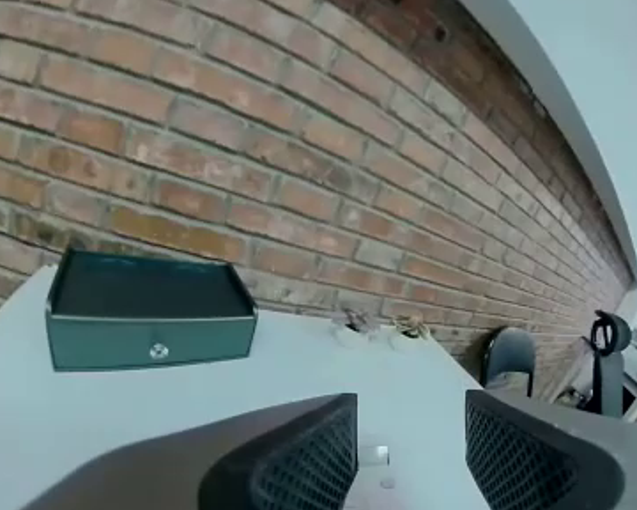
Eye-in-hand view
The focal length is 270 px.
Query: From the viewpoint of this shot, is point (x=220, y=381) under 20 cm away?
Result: no
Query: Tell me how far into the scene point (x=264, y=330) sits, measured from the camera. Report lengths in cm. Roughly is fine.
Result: 50 cm
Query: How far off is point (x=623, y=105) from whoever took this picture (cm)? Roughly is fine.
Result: 40 cm
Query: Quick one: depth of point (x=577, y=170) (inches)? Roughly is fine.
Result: 26 in
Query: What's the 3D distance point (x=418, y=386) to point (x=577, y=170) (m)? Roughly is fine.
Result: 0.98 m
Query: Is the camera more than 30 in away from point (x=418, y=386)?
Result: no
